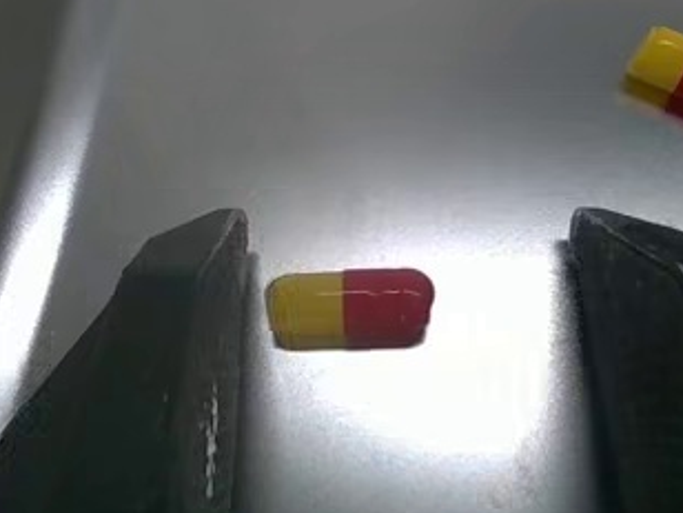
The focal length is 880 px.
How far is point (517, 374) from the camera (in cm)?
9.9
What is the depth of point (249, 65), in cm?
12.1
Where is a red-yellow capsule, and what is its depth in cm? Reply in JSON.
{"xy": [362, 307], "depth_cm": 9.7}
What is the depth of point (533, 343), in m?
0.101
